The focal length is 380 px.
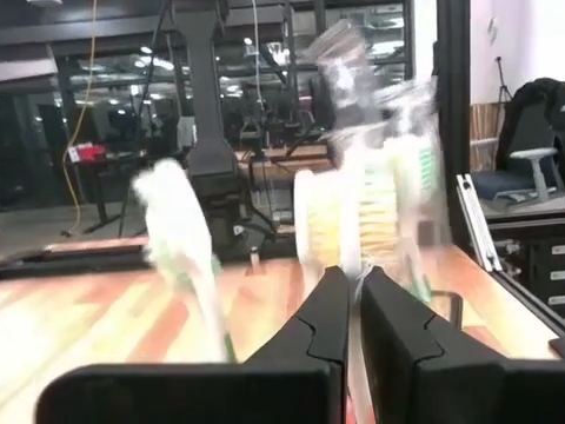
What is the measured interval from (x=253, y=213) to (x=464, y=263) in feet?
1.071

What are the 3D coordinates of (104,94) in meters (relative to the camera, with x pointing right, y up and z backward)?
(-1.955, 1.294, -4.420)

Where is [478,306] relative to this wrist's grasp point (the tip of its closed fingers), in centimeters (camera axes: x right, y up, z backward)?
(18.6, -8.0, -27.5)

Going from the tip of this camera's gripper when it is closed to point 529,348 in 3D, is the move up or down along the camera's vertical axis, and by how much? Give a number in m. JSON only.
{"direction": "down", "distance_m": 0.097}

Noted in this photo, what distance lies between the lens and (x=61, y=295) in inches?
21.75

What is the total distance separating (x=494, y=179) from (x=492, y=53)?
2.955 metres

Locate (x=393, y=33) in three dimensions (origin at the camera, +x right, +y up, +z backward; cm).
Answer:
(130.9, 209.2, -436.6)

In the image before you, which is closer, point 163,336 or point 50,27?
point 163,336

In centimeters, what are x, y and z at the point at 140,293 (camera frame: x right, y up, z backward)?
(-18.6, -10.9, -52.4)

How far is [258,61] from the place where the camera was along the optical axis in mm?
4158

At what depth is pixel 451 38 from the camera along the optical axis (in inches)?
19.60

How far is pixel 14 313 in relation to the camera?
50.9cm

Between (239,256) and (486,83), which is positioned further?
(486,83)

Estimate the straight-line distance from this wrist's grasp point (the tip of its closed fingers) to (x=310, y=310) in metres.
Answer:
0.034

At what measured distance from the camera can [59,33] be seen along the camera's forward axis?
4319 mm

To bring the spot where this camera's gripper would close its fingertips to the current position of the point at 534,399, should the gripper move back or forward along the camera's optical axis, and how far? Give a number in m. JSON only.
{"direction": "back", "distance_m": 0.074}

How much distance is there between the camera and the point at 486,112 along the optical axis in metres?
4.578

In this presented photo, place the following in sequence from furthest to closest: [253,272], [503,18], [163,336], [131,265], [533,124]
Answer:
[503,18], [533,124], [131,265], [253,272], [163,336]

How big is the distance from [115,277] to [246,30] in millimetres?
4247

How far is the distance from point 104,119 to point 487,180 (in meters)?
4.005

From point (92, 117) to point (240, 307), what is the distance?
4.650 meters

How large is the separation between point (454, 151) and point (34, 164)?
16.654 feet

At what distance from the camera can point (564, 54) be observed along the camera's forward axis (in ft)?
11.622

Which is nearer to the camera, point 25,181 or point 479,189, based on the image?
point 479,189

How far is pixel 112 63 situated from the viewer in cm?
437.1

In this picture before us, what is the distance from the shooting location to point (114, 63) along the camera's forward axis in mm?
4371

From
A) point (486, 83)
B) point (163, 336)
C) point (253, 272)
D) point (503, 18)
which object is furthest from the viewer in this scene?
point (486, 83)
